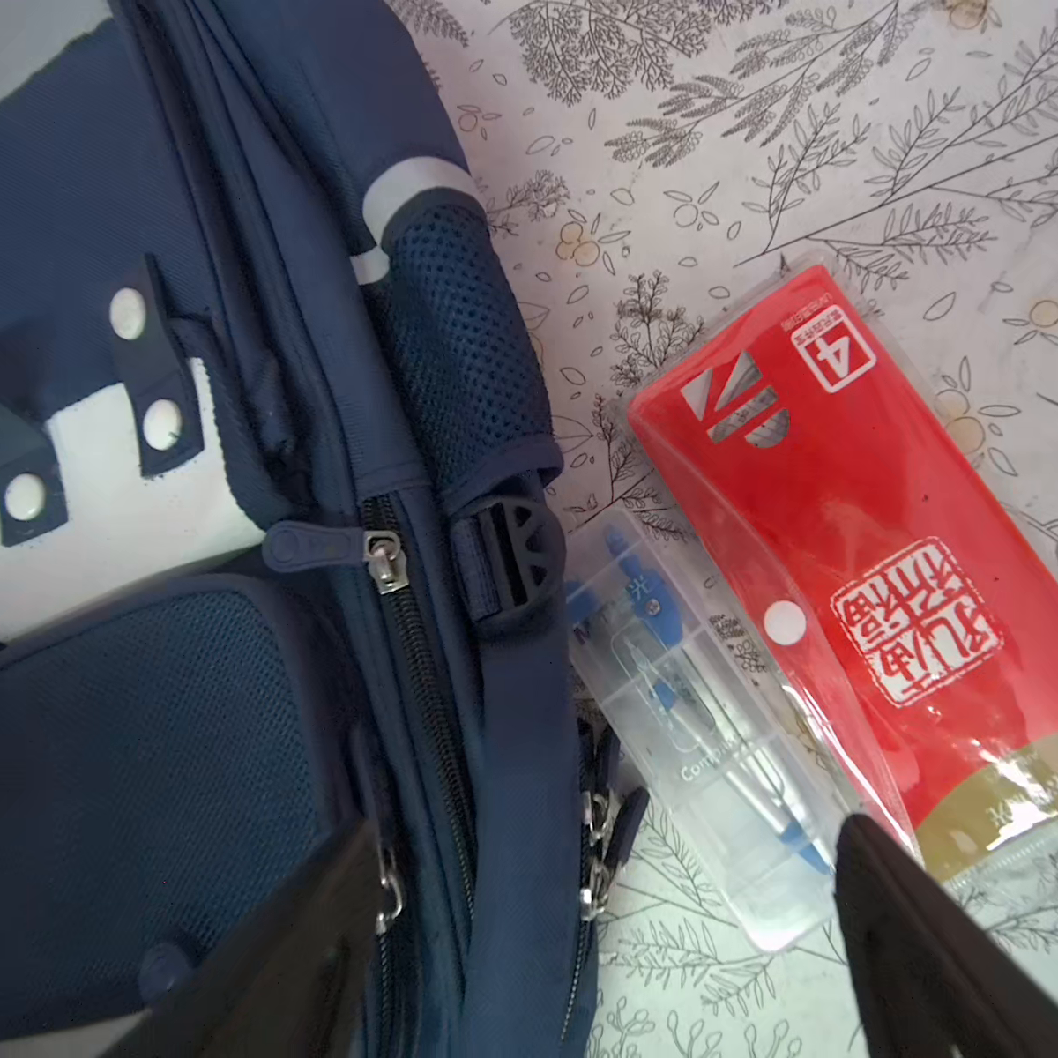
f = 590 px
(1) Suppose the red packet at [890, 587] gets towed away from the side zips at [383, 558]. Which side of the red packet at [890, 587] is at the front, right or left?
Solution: right
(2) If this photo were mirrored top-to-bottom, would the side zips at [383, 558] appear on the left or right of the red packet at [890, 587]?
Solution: left
